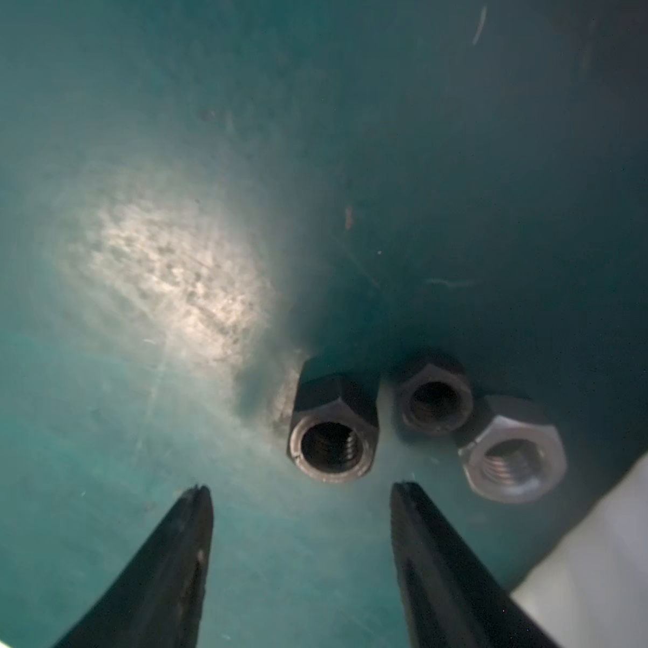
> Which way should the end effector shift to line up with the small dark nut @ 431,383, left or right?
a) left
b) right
b
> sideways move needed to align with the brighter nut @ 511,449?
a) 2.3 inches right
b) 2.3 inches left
a
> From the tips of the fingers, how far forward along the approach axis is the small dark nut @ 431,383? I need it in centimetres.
1.7 centimetres
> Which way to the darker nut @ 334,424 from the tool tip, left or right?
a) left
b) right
b
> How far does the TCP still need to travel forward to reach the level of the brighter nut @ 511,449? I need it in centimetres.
1.1 centimetres
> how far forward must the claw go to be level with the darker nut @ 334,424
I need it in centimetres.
1.6 centimetres
